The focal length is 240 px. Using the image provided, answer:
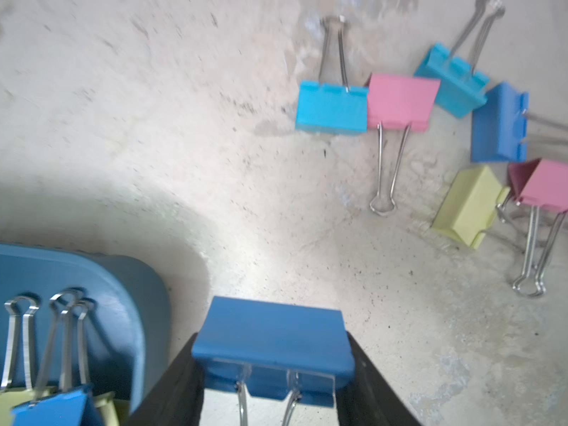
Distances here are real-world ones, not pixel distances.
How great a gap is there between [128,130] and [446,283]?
28.7cm

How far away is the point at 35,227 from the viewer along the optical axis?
184 mm

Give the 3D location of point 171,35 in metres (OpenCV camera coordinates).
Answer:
(-0.095, -0.139, 0.195)

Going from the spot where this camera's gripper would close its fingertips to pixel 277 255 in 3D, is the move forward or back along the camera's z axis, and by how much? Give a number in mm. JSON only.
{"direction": "forward", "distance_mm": 99}

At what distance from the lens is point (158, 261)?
7.44 inches

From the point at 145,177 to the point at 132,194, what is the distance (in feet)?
0.055

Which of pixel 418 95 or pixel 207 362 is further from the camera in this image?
pixel 418 95

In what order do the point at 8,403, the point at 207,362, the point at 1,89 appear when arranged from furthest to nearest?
the point at 1,89, the point at 8,403, the point at 207,362

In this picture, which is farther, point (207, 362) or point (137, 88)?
point (137, 88)

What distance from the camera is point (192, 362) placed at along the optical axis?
75 millimetres

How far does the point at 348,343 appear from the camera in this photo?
0.079 m

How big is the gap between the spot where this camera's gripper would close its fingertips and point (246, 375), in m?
0.021

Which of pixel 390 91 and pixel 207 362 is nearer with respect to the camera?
pixel 207 362

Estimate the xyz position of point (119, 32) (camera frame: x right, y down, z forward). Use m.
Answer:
(-0.139, -0.142, 0.192)

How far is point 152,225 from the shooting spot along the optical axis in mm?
189

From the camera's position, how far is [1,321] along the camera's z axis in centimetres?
17.8

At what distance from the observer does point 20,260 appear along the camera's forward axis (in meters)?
0.180

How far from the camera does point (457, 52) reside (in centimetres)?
20.9

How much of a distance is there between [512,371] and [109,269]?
30.5cm

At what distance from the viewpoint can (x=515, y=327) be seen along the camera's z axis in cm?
20.5

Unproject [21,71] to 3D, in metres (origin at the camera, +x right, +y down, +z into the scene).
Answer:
(-0.221, -0.111, 0.187)

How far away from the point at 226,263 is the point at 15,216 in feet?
0.582

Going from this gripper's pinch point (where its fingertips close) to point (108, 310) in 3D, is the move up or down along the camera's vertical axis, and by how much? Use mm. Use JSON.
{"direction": "down", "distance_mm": 23}

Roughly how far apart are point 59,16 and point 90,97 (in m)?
0.071

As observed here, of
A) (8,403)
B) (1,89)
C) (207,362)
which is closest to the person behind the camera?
(207,362)

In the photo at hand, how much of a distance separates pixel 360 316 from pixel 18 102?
327 mm

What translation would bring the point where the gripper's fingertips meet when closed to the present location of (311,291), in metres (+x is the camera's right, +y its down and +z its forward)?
(0.027, 0.009, 0.100)
